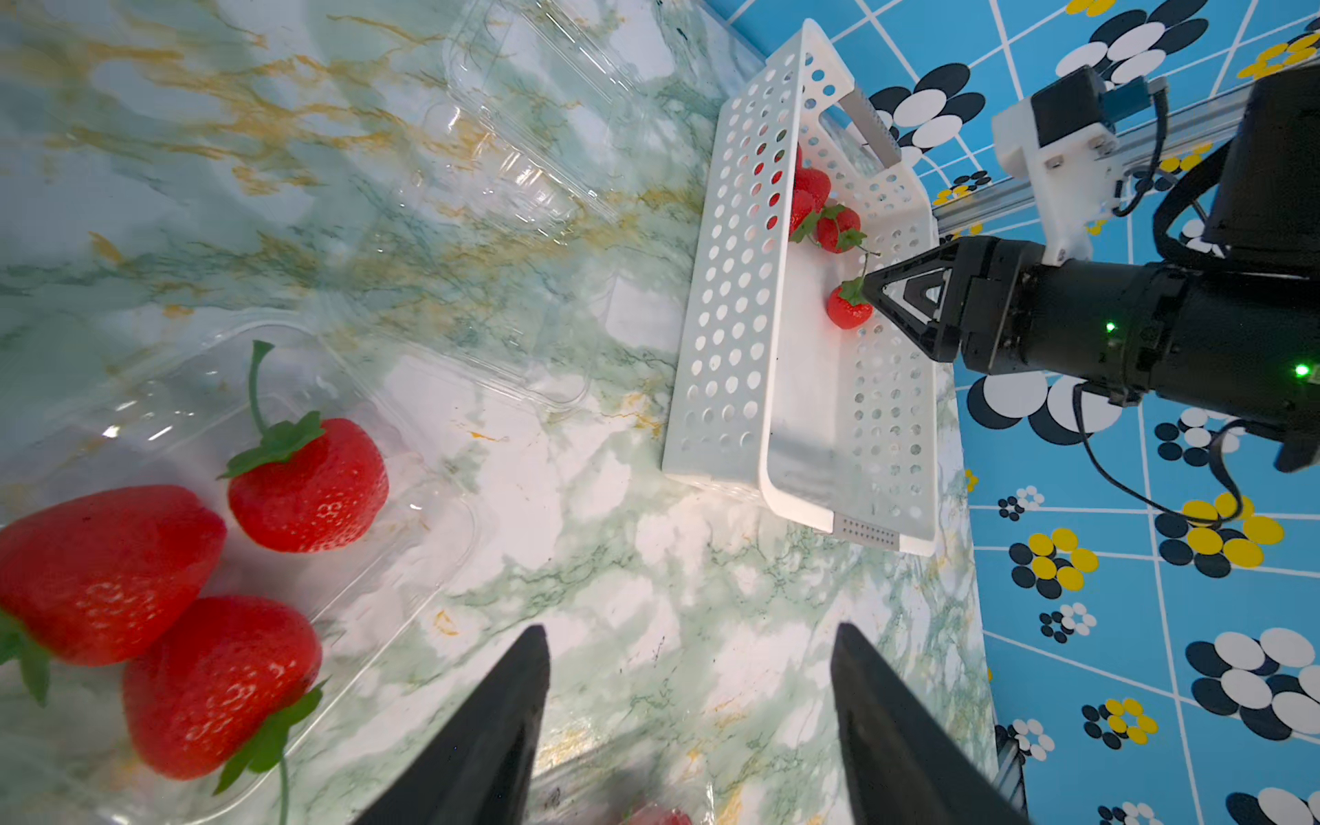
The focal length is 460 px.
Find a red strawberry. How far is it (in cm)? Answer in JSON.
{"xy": [217, 685], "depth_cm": 12.4}
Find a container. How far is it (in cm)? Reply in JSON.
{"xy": [158, 427], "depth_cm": 14.3}
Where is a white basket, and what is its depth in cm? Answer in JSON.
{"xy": [804, 405], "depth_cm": 38.5}
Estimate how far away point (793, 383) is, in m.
0.379
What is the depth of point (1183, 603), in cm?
54.3
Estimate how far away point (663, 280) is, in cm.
29.3
